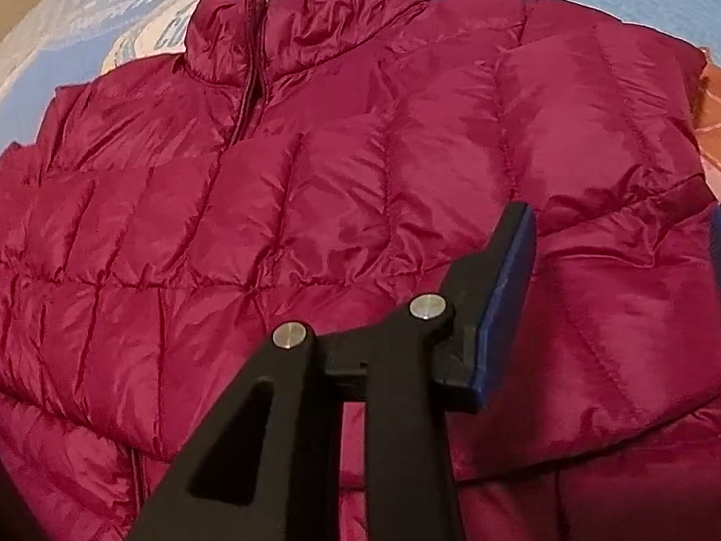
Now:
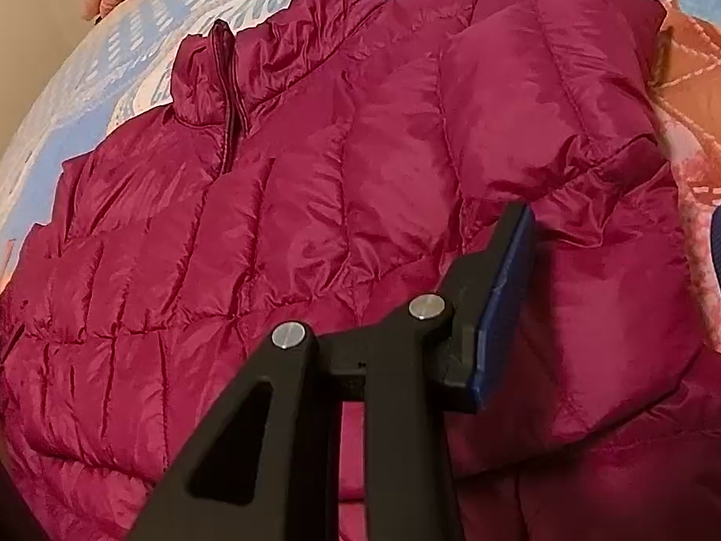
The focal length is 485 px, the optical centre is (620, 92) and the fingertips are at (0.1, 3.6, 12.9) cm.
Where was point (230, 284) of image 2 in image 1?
[251, 254]
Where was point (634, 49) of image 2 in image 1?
[685, 94]
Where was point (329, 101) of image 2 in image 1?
[364, 88]
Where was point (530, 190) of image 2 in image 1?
[591, 209]
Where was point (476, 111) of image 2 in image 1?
[542, 127]
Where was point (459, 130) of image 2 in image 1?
[522, 142]
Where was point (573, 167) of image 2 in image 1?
[633, 194]
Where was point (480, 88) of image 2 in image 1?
[547, 106]
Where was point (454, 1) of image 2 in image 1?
[503, 15]
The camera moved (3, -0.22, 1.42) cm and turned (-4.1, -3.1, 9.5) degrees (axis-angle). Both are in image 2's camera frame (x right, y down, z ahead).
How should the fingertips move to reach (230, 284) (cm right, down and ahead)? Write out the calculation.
In image 1: (251, 254)
Lens distortion: too large to triangulate
Estimated depth ≈ 12.5 cm
Right of the camera ≈ -14.5 cm
Down from the camera ≈ 7.1 cm
Offset = (right, down, depth) − fingertips = (-14.5, 7.1, 12.5) − (0.1, 3.6, 12.9) = (-14.6, 3.5, -0.4) cm
Between the fingers? no
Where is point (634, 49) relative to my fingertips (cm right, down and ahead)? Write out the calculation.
In image 1: (685, 94)
Lens distortion: small
Corrected for the turn = (685, 94) rotated by (4.1, 3.1, -9.5) degrees = (709, 46)
Disparity in x = 709 − 634 = 75 px
Pixels from centre = 709 − 620 = 89 px
Depth = (focal length × move right − pixels from centre × move ahead) ÷ disparity = (485 × 3 − 89 × 1.42) ÷ 75 = (1455 − 126.38) ÷ 75 = 1328.62 ÷ 75 = 17.7 cm
Right of the camera = (x − centre x) × depth ÷ focal length = (634 − 620) × 17.7 ÷ 485 = 0.5 cm
Down from the camera = (y − centre y) × depth ÷ focal length = (49 − 92) × 17.7 ÷ 485 = -1.6 cm
Offset = (right, down, depth) − fingertips = (0.5, -1.6, 17.7) − (0.1, 3.6, 12.9) = (0.4, -5.2, 4.8) cm
Between the fingers? no
